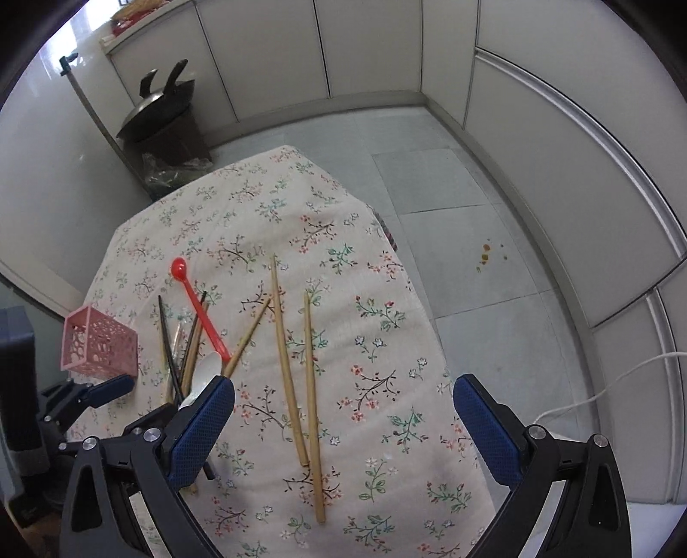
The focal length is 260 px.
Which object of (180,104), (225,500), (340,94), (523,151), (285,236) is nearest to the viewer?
(225,500)

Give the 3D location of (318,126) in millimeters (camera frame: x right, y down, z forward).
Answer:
(-109, -717, 907)

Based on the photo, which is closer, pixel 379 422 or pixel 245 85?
pixel 379 422

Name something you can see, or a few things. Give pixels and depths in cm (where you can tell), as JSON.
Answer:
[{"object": "floral cloth", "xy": [343, 241], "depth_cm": 31.5}, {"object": "desk", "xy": [386, 326], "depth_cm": 25.9}, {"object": "black wok", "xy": [159, 105]}, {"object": "white cable", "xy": [601, 391]}]

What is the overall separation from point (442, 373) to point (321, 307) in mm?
141

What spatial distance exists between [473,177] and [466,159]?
0.103 m

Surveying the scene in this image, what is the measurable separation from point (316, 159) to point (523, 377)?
0.879m

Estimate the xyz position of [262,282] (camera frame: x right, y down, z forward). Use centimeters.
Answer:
(-9.7, -2.3, 30.2)

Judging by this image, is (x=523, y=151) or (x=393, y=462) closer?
(x=393, y=462)

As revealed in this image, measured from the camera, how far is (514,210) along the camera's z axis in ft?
2.093

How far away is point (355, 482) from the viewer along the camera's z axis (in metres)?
0.203

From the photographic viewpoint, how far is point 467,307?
21.19 inches

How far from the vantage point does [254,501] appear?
199mm

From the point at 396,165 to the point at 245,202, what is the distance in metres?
0.576

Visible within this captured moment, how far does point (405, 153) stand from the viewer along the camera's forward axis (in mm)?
775

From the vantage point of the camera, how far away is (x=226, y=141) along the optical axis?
93.9 centimetres

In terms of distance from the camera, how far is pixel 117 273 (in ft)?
1.135

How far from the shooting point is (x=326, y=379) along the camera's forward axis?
9.77 inches
